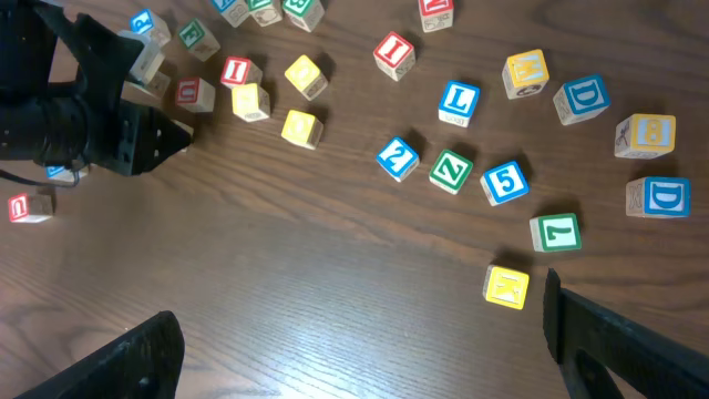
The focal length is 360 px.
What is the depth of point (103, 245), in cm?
44.7
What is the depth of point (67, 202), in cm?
46.9
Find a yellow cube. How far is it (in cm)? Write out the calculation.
Pixel: (505, 286)
Endpoints: (501, 304), (510, 269)
Size in the image = sqrt((510 - 501)^2 + (304 - 269)^2) = 36 px
True size ≈ 3.0 cm
Depth = focal length * true size / size in the image = 360 * 3.0 / 36 = 30.0 cm
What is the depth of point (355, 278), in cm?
36.6
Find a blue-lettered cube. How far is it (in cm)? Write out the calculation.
Pixel: (397, 159)
Endpoints: (386, 146), (410, 171)
Size in the image = sqrt((410 - 386)^2 + (171 - 146)^2) = 35 px
True size ≈ 3.3 cm
Depth = focal length * true size / size in the image = 360 * 3.3 / 35 = 33.9 cm
